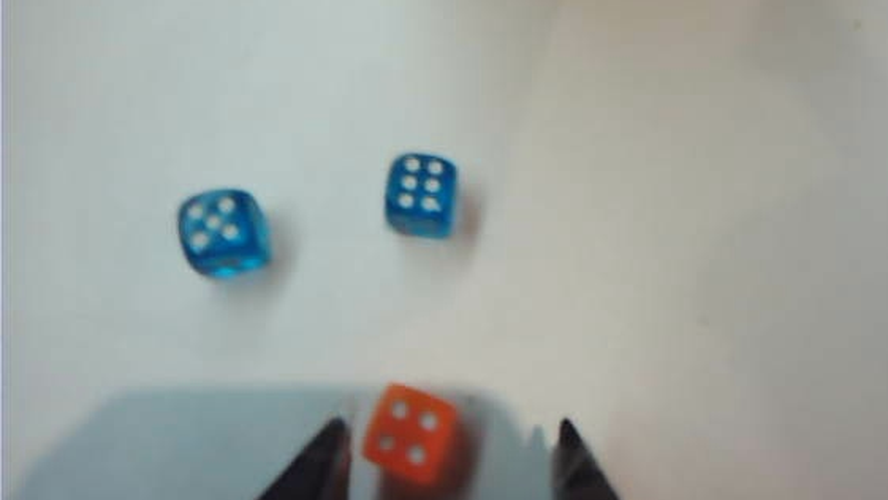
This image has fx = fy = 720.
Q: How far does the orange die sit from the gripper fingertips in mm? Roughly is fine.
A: about 16 millimeters
